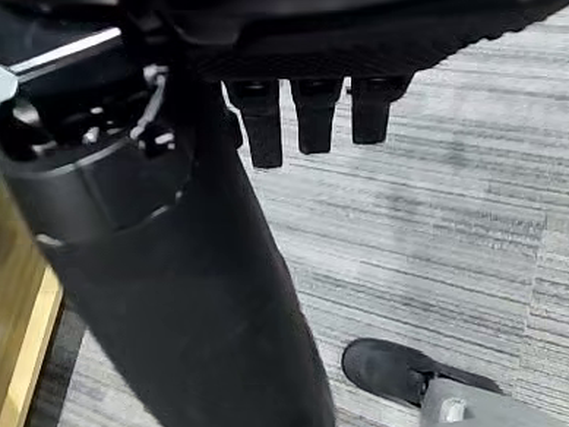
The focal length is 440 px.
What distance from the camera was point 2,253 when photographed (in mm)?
649

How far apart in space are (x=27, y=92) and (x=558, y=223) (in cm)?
61.1

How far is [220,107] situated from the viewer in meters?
0.07

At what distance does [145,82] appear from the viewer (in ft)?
0.20

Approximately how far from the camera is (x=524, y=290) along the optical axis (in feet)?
1.81

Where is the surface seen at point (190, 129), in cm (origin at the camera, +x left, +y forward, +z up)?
(1.4, 6.6, 1.3)

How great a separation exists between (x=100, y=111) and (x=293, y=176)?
0.59 metres

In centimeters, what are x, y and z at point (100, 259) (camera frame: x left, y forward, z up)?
(2.8, 6.7, -0.7)

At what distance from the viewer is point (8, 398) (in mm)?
608

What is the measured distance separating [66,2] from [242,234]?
1.71 inches

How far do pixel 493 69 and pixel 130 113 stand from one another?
25.07 inches

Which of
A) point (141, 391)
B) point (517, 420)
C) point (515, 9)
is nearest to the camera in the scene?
point (515, 9)

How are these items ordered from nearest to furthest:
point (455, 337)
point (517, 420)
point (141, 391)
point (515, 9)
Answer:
point (515, 9), point (141, 391), point (517, 420), point (455, 337)

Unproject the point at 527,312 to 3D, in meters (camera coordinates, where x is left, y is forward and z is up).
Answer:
(-0.285, 0.546, -0.115)

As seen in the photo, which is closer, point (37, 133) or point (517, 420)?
point (37, 133)

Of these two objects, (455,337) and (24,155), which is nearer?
(24,155)

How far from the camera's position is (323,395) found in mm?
107

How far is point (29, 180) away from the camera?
0.06 meters

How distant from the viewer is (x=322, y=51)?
6.4 centimetres

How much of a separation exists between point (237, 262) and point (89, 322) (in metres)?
0.03

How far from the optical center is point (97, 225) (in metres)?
0.06

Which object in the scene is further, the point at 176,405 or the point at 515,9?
the point at 176,405

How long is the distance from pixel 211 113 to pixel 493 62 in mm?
630
